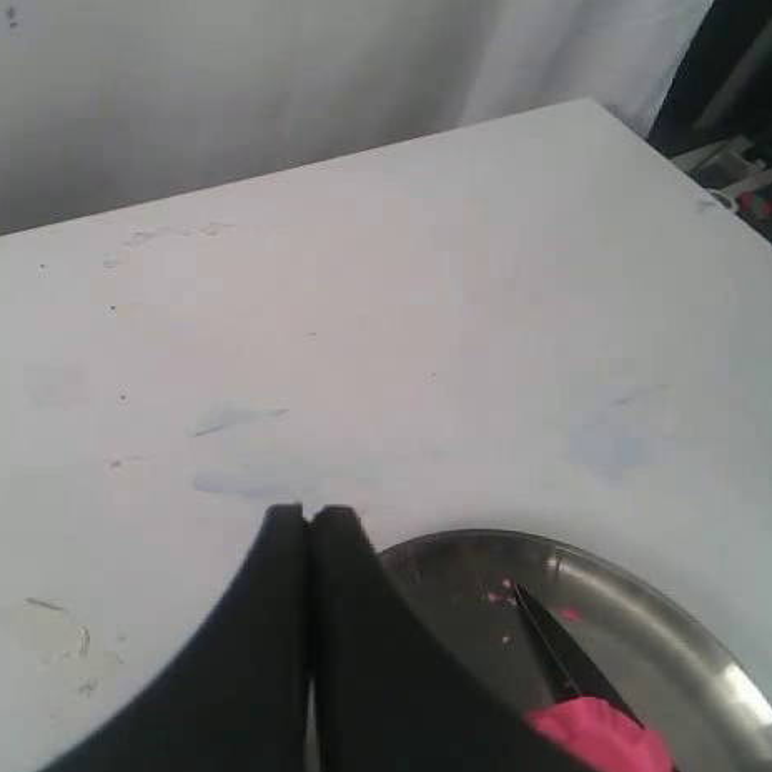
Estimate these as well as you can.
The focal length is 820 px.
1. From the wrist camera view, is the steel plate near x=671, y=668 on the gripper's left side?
No
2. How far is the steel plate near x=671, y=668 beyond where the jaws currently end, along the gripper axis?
Approx. 8.0 inches
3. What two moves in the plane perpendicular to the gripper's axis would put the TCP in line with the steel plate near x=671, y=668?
6.6 inches right / 7.9 inches down
